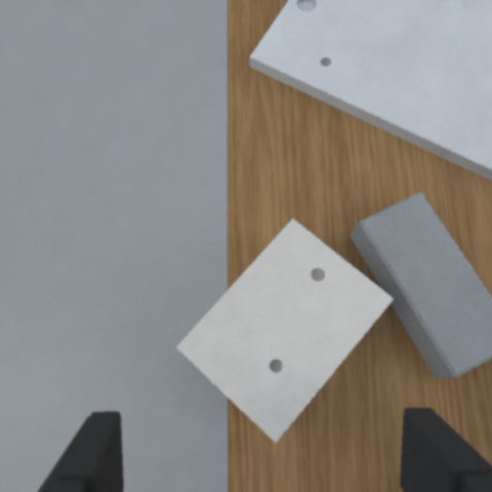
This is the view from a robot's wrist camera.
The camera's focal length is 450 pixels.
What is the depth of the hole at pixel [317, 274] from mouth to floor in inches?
0.2
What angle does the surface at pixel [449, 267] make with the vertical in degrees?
90
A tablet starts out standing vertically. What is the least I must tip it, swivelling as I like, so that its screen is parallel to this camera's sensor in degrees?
74
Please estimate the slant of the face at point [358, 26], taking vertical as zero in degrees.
90
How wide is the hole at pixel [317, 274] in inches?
0.2
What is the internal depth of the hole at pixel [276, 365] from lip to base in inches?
0.2
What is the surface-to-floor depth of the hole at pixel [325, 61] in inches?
0.2
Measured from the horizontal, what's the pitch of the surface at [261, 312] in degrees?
0
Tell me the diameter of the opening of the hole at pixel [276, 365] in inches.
0.2
